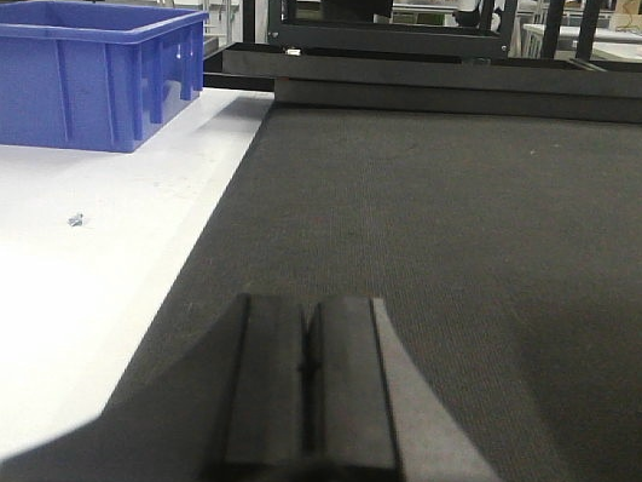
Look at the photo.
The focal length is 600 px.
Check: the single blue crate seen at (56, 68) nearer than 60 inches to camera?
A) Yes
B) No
A
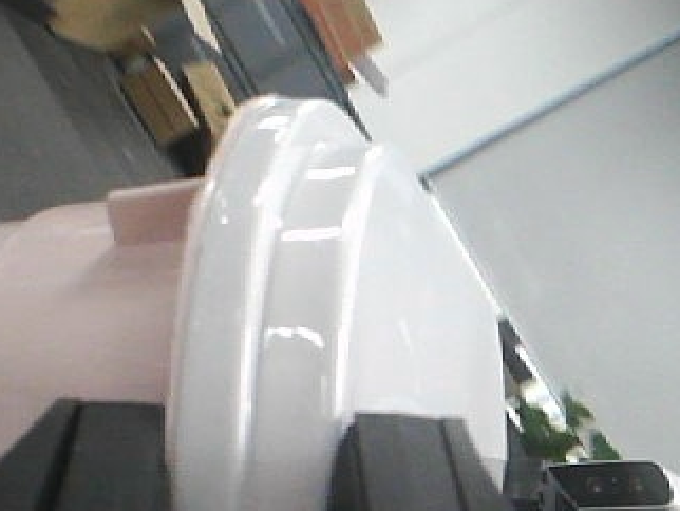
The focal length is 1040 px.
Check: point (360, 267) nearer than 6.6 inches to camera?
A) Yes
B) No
A
